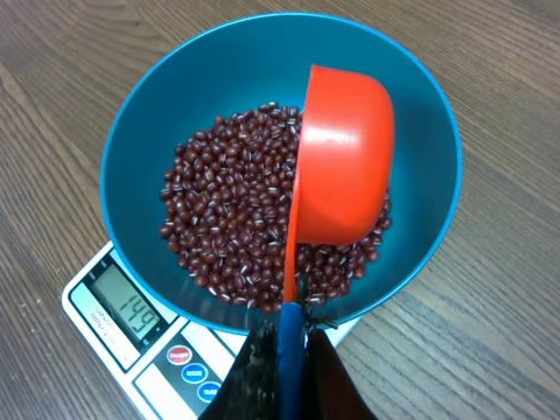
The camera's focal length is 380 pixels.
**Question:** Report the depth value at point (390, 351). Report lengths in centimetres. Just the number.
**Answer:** 23.3

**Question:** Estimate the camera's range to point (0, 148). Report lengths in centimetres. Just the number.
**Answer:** 32.6

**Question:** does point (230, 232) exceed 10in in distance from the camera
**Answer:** no

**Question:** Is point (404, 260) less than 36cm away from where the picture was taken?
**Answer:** yes

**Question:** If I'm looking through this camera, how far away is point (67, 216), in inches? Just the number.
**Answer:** 11.6

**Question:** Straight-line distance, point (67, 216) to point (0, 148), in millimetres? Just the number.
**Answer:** 96

